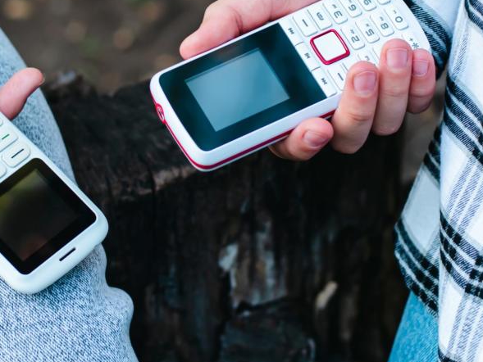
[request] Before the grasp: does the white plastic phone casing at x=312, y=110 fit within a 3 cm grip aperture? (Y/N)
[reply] N
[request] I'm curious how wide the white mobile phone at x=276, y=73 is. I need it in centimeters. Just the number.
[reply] 4.6
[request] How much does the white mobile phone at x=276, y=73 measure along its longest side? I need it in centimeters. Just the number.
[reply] 11.9
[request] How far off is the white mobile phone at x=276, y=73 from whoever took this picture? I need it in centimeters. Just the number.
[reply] 66.2
